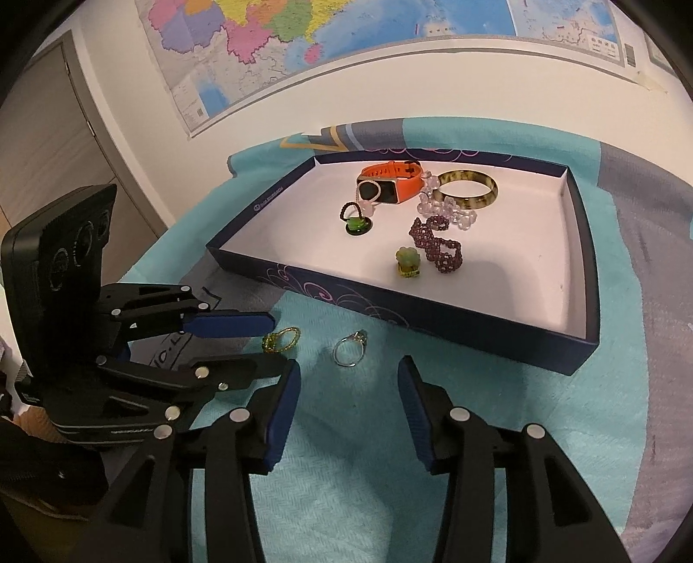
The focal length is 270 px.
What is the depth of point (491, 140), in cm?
23.4
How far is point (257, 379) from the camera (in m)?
0.14
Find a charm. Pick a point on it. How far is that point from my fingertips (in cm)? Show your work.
Where the fingertips would meet: pixel (350, 373), depth: about 12.9 cm
Charm: pixel (407, 257), depth: about 16.4 cm
Ahead = object depth - fingertip depth = 16.4 - 12.9 = 3.5 cm
Right of the fingertips: about 3.7 cm
Down from the fingertips: about -6.4 cm
Distance = sqrt(ahead^2 + right^2 + down^2) = sqrt(3.5^2 + 3.7^2 + (-6.4)^2) = 8.2 cm
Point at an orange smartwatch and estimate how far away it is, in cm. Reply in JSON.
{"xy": [398, 182], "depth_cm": 21.0}
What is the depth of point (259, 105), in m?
0.38
